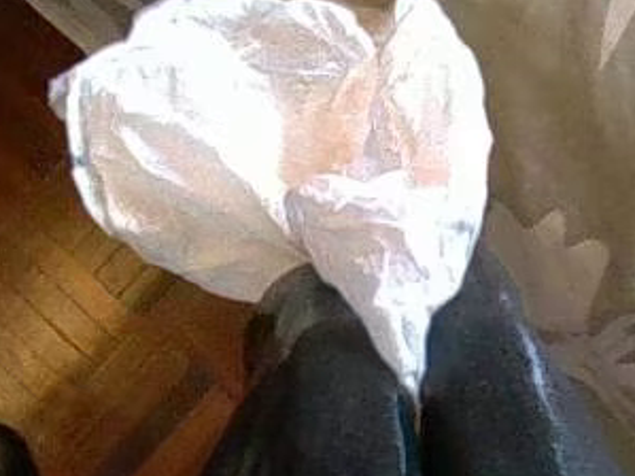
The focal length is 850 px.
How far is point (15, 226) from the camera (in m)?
0.640
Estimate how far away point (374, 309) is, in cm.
6.8
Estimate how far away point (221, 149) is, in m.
0.087
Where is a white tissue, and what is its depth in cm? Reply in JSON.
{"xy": [247, 185], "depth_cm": 8.6}
